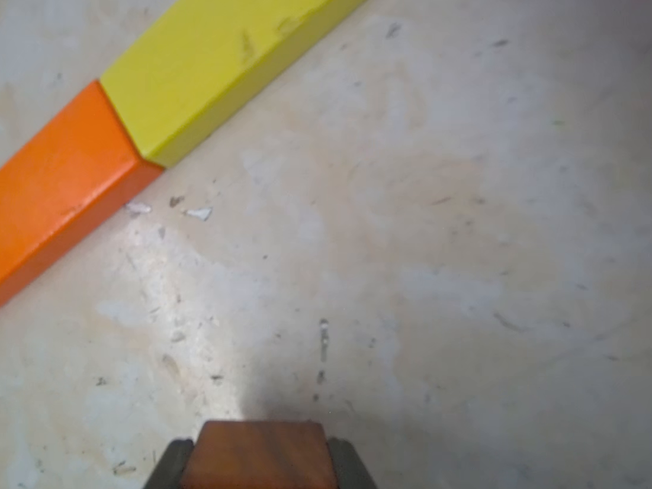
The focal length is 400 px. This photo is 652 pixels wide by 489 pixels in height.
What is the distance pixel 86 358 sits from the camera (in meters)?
0.121

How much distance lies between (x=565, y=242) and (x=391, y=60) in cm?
5.8

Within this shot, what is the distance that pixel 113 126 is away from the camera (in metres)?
0.101

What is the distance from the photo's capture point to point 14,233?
10.6 cm

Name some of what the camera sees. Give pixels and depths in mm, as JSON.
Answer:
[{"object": "glossy reddish-brown wooden wedge", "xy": [260, 473], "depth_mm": 73}]

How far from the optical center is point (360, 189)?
0.353 feet

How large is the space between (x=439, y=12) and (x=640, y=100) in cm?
4.8

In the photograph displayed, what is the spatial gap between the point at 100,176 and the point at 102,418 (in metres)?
0.072

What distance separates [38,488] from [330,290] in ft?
0.389

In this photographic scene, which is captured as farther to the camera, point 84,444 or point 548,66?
point 84,444

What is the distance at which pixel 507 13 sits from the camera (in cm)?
10.2

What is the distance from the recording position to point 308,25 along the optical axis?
0.098 m

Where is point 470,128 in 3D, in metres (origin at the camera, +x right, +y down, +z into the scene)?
(0.034, -0.027, 0.104)

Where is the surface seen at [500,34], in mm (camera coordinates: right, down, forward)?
(41, -48, 102)

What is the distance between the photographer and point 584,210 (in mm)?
101

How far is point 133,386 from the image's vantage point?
11.8 cm
